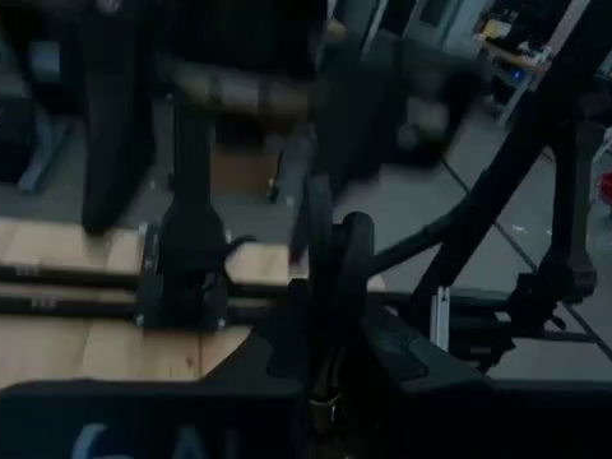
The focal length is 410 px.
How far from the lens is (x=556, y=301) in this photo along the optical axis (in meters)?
0.749

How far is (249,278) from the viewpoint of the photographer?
2.306 ft

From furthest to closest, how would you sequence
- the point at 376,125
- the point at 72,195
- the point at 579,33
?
the point at 72,195, the point at 579,33, the point at 376,125

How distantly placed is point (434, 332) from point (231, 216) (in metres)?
1.816

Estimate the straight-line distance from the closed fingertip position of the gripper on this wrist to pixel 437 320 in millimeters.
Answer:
576

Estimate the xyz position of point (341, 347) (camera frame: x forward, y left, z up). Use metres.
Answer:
(0.087, -0.007, -0.025)

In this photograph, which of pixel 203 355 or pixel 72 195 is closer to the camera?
pixel 203 355

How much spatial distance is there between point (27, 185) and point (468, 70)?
2493mm

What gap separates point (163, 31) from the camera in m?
0.155

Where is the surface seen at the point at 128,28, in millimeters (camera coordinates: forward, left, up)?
(141, 62, 70)

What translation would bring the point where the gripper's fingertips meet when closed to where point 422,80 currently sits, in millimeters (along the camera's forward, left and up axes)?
(43, -37, 74)

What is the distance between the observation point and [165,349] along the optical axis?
1.821 feet

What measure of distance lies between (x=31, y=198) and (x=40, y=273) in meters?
1.899

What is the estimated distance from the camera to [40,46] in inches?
6.18

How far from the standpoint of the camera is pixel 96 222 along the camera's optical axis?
0.401 ft

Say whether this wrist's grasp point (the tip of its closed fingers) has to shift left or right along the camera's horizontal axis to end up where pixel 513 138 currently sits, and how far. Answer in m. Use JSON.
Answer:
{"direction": "right", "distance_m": 0.242}

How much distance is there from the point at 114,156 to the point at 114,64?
36 mm

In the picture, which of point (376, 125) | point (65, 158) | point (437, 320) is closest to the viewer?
point (376, 125)

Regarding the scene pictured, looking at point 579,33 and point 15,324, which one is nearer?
point 579,33

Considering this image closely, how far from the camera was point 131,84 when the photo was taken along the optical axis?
0.458 feet

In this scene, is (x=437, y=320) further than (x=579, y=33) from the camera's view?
Yes

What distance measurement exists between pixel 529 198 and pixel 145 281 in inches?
156.91

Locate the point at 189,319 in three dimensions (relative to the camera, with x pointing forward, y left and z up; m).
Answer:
(0.575, 0.165, -0.127)

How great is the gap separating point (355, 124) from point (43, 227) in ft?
2.289

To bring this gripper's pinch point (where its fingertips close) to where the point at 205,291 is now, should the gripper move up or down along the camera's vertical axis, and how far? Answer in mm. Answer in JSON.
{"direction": "down", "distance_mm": 68}

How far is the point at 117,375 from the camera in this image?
50.2 cm

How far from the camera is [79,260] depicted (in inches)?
24.87
